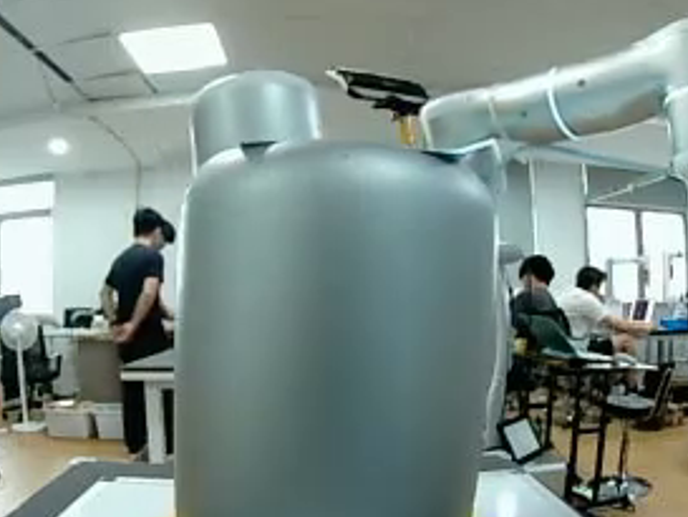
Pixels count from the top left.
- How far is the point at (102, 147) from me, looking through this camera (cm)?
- Roughly 478.0 cm
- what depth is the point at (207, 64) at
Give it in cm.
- Roughly 344.0 cm
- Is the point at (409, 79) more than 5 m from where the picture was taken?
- No
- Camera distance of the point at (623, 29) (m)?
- Roughly 2.801 m
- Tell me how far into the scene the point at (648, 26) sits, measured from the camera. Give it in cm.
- Roughly 270.6 cm
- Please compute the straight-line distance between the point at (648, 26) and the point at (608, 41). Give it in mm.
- Roughly 338 mm
